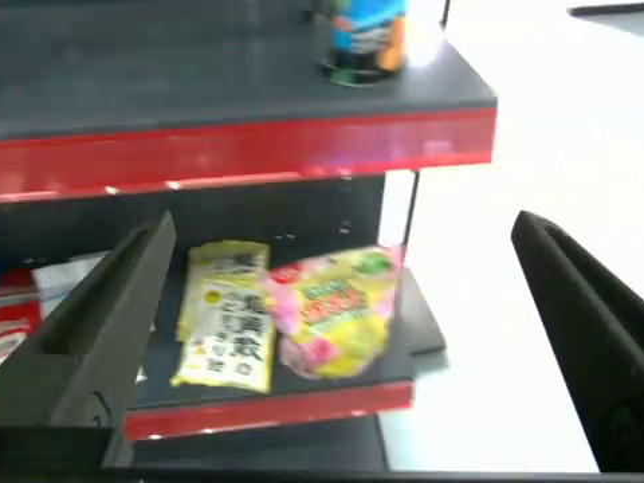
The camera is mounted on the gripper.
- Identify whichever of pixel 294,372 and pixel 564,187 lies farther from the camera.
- Pixel 564,187.
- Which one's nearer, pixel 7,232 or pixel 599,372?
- Pixel 599,372.
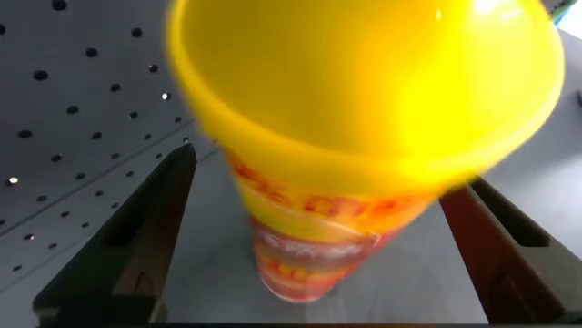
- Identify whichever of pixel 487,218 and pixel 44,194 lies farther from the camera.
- Pixel 44,194.
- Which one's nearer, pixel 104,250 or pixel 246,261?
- Pixel 104,250.
